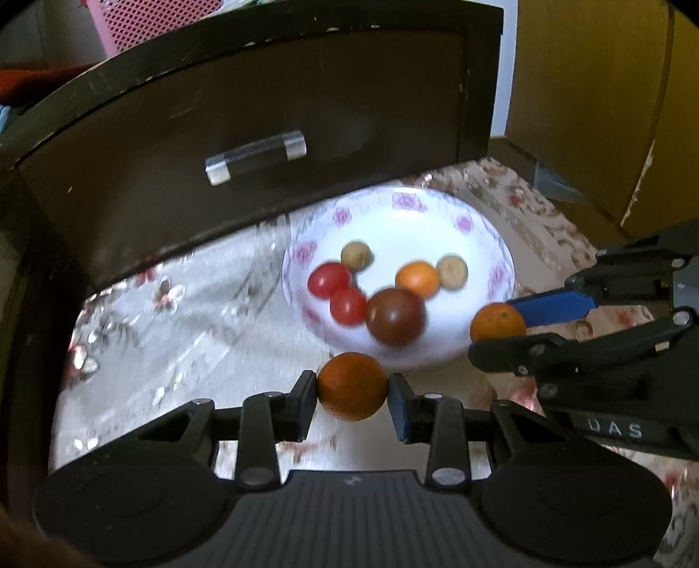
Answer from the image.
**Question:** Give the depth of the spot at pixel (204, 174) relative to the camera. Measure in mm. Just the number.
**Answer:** 266

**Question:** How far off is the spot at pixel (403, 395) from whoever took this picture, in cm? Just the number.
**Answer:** 11.7

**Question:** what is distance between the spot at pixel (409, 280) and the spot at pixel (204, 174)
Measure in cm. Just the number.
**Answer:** 20.4

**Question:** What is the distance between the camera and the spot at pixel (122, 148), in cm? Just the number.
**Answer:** 21.3

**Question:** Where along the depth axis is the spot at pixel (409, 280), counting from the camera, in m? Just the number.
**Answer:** 0.234

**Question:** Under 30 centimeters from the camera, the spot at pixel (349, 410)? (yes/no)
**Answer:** yes

